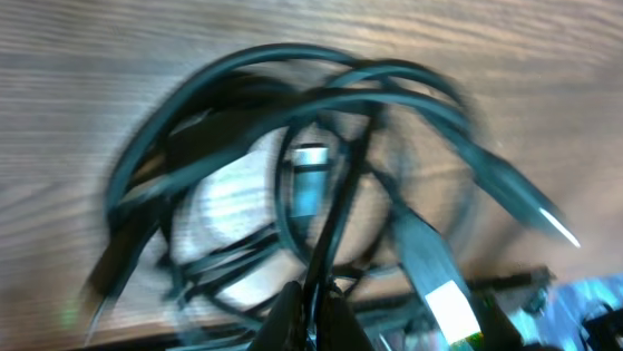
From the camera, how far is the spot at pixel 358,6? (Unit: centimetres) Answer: approx. 24 centimetres
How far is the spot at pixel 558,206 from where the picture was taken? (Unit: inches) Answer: approx. 18 inches
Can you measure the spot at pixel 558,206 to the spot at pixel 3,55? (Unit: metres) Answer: approx. 0.57 metres
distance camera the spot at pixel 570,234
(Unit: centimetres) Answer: approx. 51 centimetres
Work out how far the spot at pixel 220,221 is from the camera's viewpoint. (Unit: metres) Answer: approx. 0.32 metres
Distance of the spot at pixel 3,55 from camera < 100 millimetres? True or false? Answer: false
